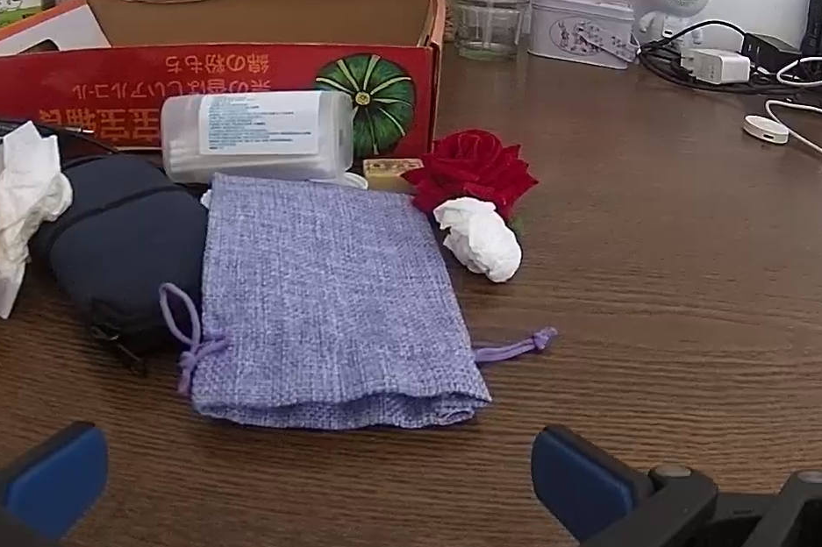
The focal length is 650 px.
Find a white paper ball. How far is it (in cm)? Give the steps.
Pixel: (482, 237)
Opposite edges: (450, 200), (507, 280)
Span in pixels = √((507 - 450)² + (280 - 200)²) = 98 px
Actual span ≈ 4.1 cm
Distance = focal length · actual span / span in pixels = 650 · 4.1 / 98 = 27.2 cm
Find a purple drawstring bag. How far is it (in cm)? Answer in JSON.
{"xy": [329, 300], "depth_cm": 22.7}
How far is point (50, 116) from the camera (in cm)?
37.6
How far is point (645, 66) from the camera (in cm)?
58.3
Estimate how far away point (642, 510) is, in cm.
7.5
